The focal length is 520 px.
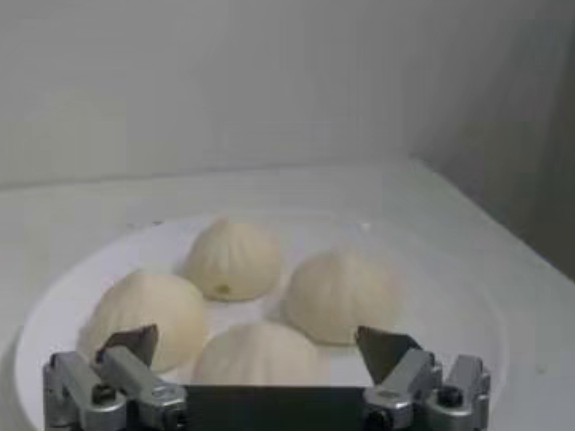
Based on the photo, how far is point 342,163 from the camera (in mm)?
724

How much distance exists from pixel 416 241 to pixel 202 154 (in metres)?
0.327

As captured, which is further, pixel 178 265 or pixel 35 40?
pixel 35 40

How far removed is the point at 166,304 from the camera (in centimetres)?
33.0

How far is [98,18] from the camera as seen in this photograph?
59.2cm

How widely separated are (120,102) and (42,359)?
0.395 metres

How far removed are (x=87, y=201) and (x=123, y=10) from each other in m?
0.229

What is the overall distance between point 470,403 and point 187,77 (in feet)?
1.844

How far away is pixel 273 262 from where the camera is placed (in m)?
0.415

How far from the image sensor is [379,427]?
0.495ft

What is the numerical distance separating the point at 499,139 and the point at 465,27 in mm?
166

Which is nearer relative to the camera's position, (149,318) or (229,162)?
(149,318)

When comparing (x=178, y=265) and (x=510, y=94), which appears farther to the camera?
(x=510, y=94)

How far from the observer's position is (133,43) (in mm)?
610

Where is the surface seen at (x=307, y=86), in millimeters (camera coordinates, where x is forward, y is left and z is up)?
(670, -23, 163)

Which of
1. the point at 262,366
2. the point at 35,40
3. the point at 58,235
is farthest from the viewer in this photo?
the point at 35,40

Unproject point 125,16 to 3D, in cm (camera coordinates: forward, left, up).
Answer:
(59.6, 19.1, 23.4)

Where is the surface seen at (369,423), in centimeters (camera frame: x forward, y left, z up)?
(15.1, -2.3, -5.9)

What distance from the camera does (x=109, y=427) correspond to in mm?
137

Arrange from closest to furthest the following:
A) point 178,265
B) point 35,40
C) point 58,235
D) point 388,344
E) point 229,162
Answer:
point 388,344 < point 178,265 < point 58,235 < point 35,40 < point 229,162

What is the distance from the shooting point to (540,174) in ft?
2.587

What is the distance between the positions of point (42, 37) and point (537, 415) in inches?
23.96

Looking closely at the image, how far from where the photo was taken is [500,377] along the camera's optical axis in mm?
314
